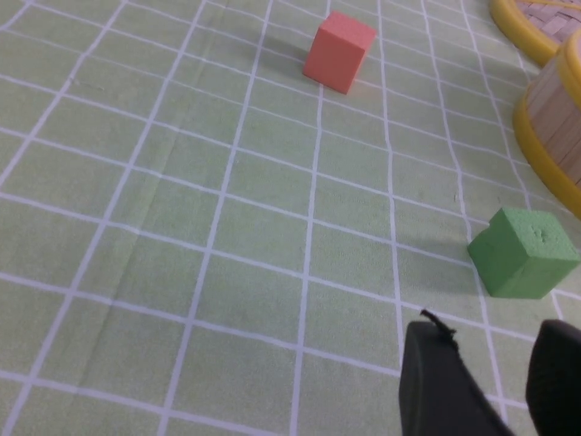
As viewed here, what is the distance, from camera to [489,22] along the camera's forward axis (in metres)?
0.574

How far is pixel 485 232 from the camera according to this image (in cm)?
29.9

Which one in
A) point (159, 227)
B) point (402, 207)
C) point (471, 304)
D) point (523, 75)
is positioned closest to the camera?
point (159, 227)

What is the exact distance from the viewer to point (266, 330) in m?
0.231

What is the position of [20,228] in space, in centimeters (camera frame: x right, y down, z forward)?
(-11.3, 0.4, 22.7)

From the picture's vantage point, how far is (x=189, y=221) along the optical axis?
259mm

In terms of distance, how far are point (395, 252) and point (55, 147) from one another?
17.9cm

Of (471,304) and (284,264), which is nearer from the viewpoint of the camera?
(284,264)

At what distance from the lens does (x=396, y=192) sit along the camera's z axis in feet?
1.070

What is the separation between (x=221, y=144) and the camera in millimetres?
306

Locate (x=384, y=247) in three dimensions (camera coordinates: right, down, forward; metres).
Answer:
(0.050, 0.016, 0.290)

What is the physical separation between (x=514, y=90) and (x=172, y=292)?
374mm

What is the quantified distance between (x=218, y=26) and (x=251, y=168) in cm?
14.6

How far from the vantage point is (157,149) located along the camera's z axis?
286mm

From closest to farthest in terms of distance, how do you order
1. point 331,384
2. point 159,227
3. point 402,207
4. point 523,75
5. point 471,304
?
point 331,384
point 159,227
point 471,304
point 402,207
point 523,75

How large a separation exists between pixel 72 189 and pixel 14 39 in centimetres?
12.2

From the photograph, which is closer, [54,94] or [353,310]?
[353,310]

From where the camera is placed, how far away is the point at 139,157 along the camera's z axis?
27.8cm

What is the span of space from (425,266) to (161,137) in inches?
6.17

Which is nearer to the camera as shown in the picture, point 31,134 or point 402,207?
point 31,134

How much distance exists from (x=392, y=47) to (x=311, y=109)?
5.67 inches

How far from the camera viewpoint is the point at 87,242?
0.764ft

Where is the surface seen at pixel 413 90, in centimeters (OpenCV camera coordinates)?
(9.4, -9.7, 42.0)
